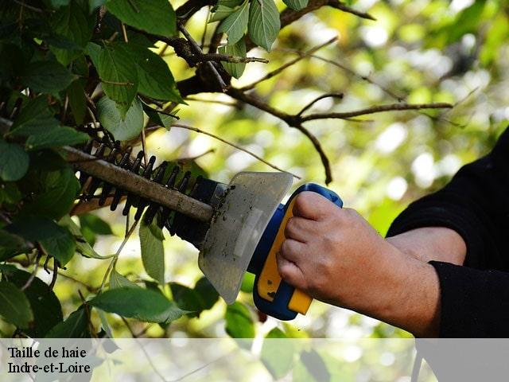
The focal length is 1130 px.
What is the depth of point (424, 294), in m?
1.111
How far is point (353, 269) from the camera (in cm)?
105.8
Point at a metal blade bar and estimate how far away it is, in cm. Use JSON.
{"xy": [138, 185], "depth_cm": 100.7}
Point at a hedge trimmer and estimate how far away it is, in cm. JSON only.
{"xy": [207, 218], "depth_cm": 107.7}
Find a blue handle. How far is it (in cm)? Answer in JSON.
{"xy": [263, 253], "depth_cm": 109.7}
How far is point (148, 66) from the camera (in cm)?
91.1
